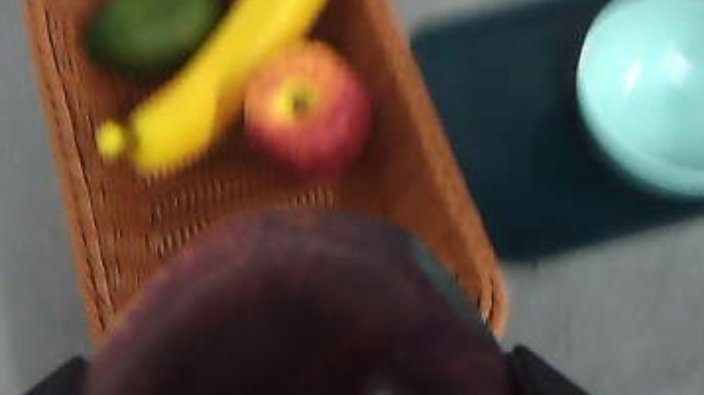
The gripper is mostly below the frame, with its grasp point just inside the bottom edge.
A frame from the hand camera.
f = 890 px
Q: Report the distance the green fruit located at (164, 14) lies ahead of the fingertips along the gripper's heading. Measure in cm. Don't use digits.
A: Thirty-nine centimetres.
Q: Checking: how far is the wicker basket located at (128, 221) from my camera right now in cm? Don't use digits.
A: Forty-nine centimetres.
Q: From the wrist camera view, is the green fruit located at (164, 14) on the gripper's left side? Yes or no?
A: Yes.
Q: Is the wicker basket located at (128, 221) sitting left or right of the fingertips?
A: Left.
